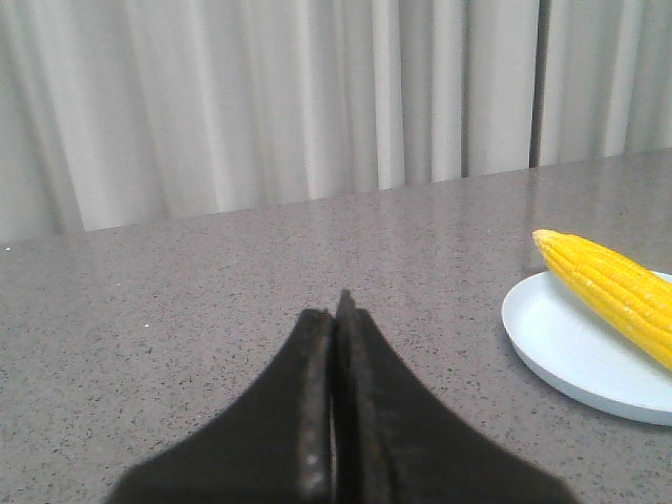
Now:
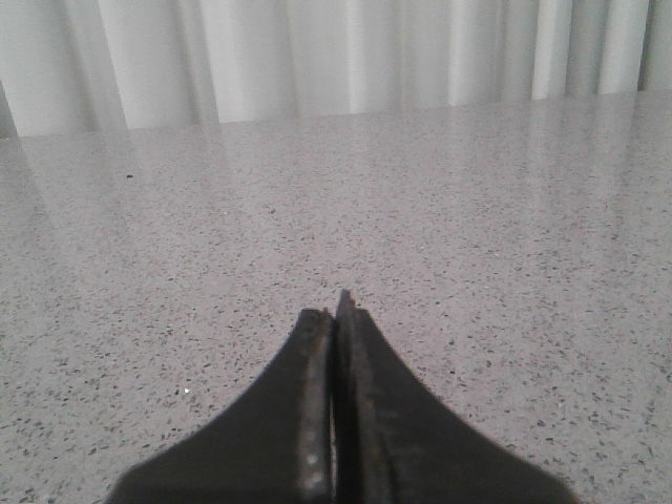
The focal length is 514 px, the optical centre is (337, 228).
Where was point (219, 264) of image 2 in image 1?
[102, 424]
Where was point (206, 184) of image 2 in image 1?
[79, 319]
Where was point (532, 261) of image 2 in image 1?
hidden
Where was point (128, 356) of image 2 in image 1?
out of view
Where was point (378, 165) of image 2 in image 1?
[247, 280]
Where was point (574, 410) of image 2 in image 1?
out of view
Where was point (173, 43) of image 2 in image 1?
[31, 158]
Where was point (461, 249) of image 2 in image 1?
hidden
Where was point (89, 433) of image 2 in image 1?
out of view
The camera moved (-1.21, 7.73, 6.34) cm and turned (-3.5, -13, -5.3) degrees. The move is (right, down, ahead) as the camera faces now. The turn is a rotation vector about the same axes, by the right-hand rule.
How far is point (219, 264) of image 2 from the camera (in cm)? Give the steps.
In image 1: (102, 424)
Lens distortion: small
Corrected for the turn = (102, 424) rotated by (3.5, 13, 5.3) degrees = (221, 361)
Disparity in y = 361 - 264 = 97 px
Pixels from centre = 361 - 228 = 133 px
Depth = (focal length * move down - pixels from centre * move ahead) / disparity = (514 * 7.73 - 133 * 6.34) / 97 = (3973.22 - 843.22) / 97 = 3130 / 97 = 32.3 cm
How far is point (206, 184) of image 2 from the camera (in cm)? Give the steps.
In image 1: (79, 319)
Lens distortion: small
Corrected for the turn = (79, 319) rotated by (3.5, 13, 5.3) degrees = (208, 264)
Disparity in y = 264 - 184 = 80 px
Pixels from centre = 264 - 228 = 36 px
Depth = (focal length * move down - pixels from centre * move ahead) / disparity = (514 * 7.73 - 36 * 6.34) / 80 = (3973.22 - 228.24) / 80 = 3744.98 / 80 = 46.8 cm
